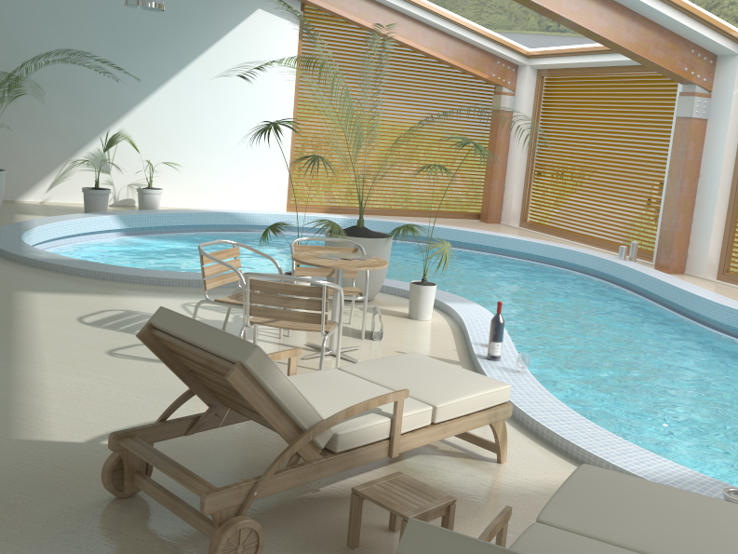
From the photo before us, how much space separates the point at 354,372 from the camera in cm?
430

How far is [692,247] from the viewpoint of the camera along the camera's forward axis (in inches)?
455

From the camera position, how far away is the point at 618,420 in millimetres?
6006

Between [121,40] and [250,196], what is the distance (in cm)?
328

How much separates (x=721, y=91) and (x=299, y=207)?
7.36 metres

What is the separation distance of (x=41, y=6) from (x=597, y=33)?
826cm

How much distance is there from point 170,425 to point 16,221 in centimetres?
851

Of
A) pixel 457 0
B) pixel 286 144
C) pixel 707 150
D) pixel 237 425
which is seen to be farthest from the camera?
pixel 457 0

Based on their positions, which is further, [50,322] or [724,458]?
[50,322]

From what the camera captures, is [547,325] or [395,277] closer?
[547,325]

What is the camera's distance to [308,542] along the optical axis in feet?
11.2

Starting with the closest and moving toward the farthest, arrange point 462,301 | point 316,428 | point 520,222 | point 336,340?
point 316,428 < point 336,340 < point 462,301 < point 520,222

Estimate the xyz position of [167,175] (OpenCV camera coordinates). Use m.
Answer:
(-3.36, -1.70, 13.85)

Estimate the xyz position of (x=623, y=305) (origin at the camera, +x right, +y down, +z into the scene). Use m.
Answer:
(3.22, 0.36, 10.33)

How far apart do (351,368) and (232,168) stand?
10.4 meters

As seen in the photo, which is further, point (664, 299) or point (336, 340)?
point (664, 299)

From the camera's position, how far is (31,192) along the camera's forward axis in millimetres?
13097

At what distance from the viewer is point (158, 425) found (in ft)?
11.9

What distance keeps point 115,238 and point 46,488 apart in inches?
344

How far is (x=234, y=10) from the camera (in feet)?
45.0

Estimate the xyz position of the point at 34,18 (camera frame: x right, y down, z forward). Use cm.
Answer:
(-508, -394, 1261)

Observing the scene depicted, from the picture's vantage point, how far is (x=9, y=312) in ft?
21.5

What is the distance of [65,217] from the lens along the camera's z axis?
37.2 ft
